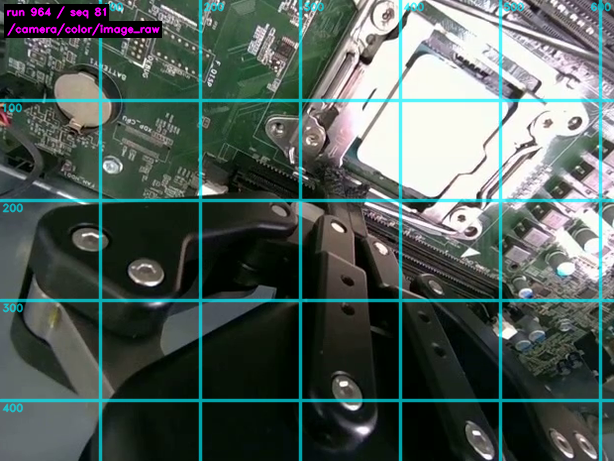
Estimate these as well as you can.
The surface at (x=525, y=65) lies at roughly 131 mm from the camera.
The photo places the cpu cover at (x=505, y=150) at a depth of 144 mm.
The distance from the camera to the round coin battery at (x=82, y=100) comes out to 137 mm.
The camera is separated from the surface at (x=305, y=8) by 125 mm.
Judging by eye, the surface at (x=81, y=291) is 67 mm from the camera.
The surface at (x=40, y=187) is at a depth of 155 mm.
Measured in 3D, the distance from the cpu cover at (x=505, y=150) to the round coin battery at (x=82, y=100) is 154 mm.
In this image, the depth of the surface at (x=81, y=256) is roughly 68 mm.
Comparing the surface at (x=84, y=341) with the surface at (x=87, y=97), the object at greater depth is the surface at (x=87, y=97).
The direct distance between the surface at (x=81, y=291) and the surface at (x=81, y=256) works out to 6 mm.
